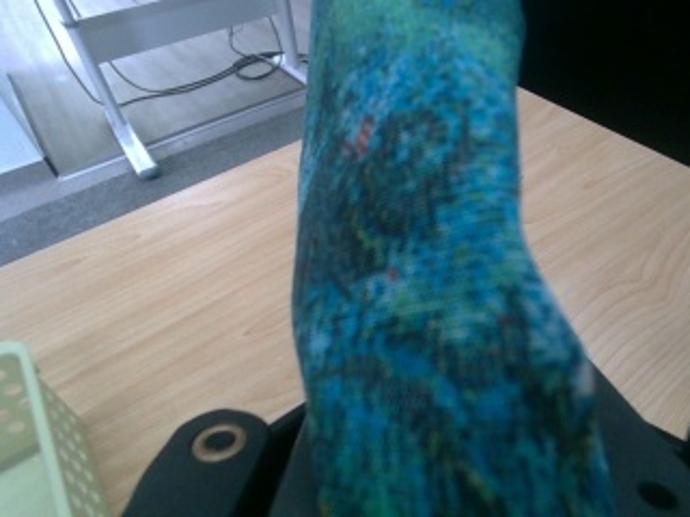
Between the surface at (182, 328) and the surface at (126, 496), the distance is 12.8 centimeters.
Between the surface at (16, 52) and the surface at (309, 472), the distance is 307.7 centimeters.
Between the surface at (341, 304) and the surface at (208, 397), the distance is 31.0 centimeters.
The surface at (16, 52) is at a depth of 246.1 centimeters.
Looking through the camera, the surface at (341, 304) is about 6.8 centimeters away.
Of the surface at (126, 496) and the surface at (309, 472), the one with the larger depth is the surface at (126, 496).
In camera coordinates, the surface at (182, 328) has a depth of 39.3 centimeters.
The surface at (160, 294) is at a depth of 42.1 centimeters.
